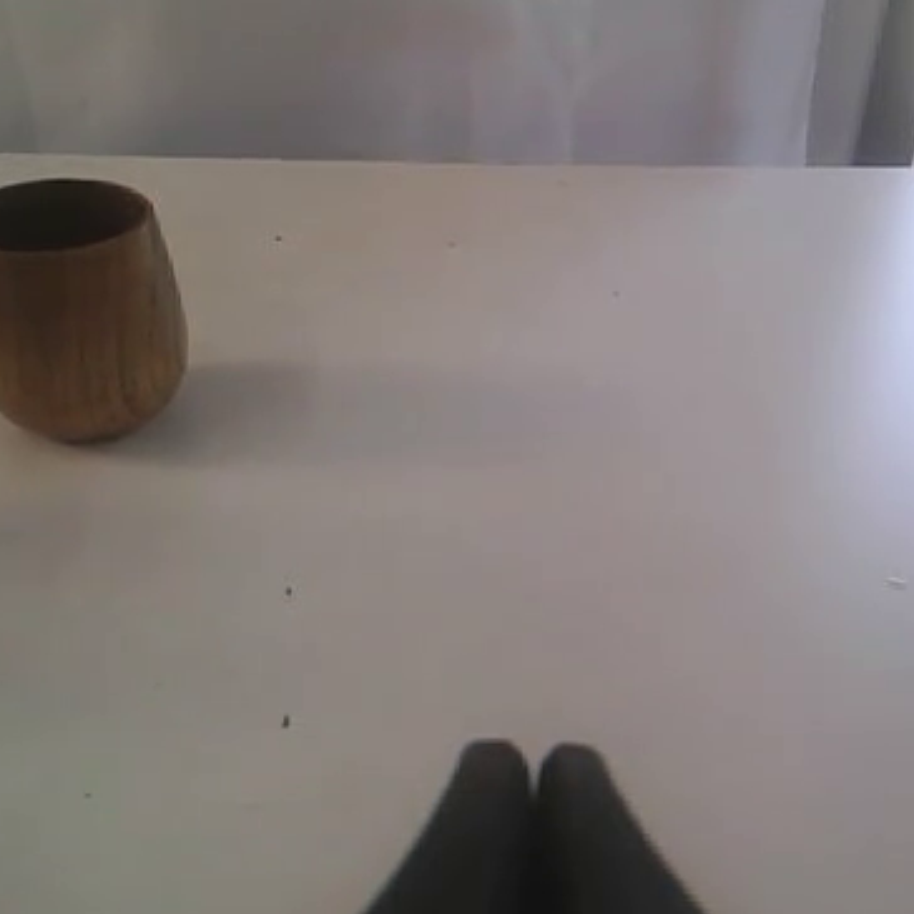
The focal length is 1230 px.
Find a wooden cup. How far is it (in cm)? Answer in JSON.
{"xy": [71, 307], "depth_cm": 41.7}
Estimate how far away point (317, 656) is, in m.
0.373
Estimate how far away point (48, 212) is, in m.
0.455
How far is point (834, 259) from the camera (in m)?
0.624
